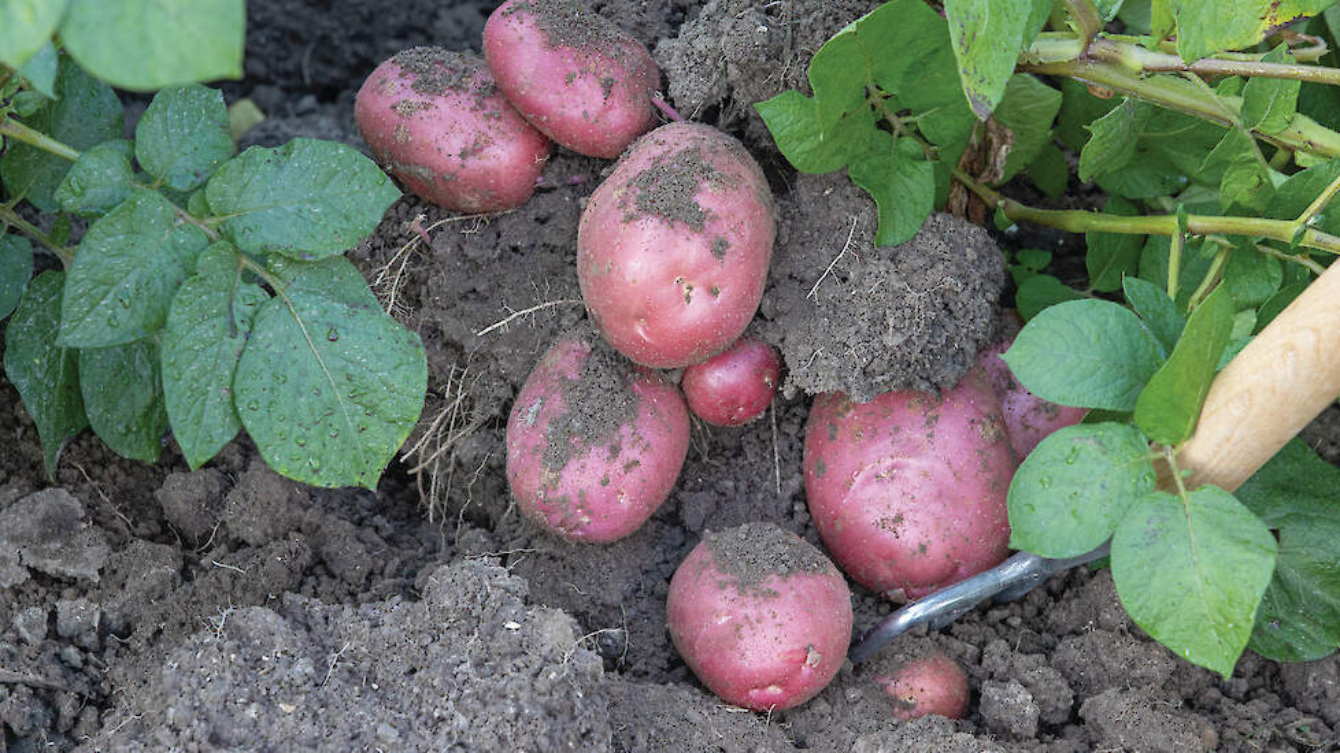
From where the picture was taken, the serrated green leaf at column 329, row 379 is about 21 in away.
The distance from the potato with soil on skin at column 676, row 247 to the serrated green leaf at column 329, row 379 is 5 in.
